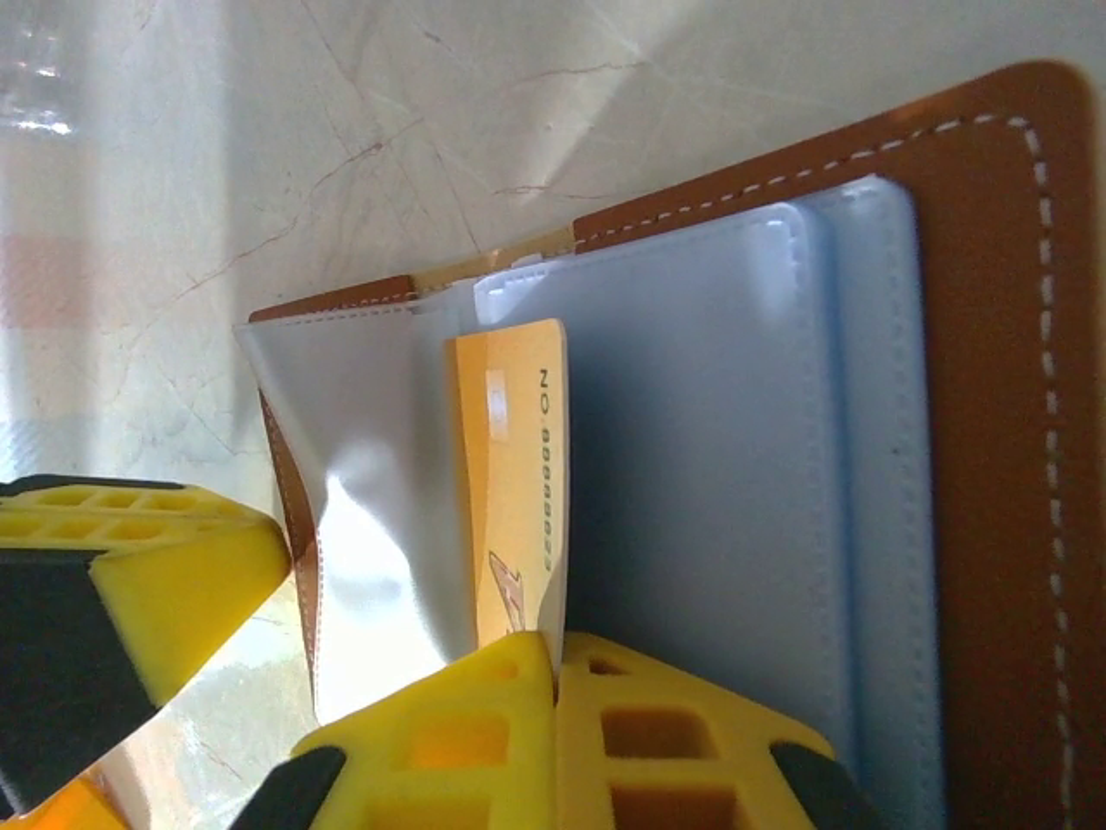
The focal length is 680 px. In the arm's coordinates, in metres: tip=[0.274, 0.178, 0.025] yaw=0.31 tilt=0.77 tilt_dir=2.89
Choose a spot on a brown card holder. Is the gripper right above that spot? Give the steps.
Brown card holder: pixel (992, 156)
Where the gripper would land: (628, 633)
Error right in the image ≈ 0.047 m
Error up in the image ≈ 0.062 m
Image right, in the arm's axes = (cos(yaw), sin(yaw)) = (cos(0.31), sin(0.31)) = (0.952, 0.305)
Image up, in the arm's axes = (-sin(yaw), cos(yaw)) = (-0.305, 0.952)
Move = error right * image right + error up * image up = 0.047 * (0.952, 0.305) + 0.062 * (-0.305, 0.952) = (0.026, 0.073) m
Goal = tip + move = (0.274, 0.178) + (0.026, 0.073) = (0.300, 0.251) m
Distance to move = sqrt(0.026^2 + 0.073^2) = 0.077 m
Lined up (within 0.02 m)? 0.077 >= 0.02, so no
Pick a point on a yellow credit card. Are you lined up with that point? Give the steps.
Yellow credit card: pixel (508, 370)
Where the gripper would land: (628, 633)
Error right in the image ≈ -0.008 m
Error up in the image ≈ 0.041 m
Image right, in the arm's axes = (cos(yaw), sin(yaw)) = (cos(0.31), sin(0.31)) = (0.952, 0.305)
Image up, in the arm's axes = (-sin(yaw), cos(yaw)) = (-0.305, 0.952)
Move = error right * image right + error up * image up = -0.008 * (0.952, 0.305) + 0.041 * (-0.305, 0.952) = (-0.020, 0.037) m
Goal = tip + move = (0.274, 0.178) + (-0.020, 0.037) = (0.254, 0.215) m
Distance to move = sqrt((-0.020)^2 + 0.037^2) = 0.042 m
Lined up (within 0.02 m)? 0.042 >= 0.02, so no
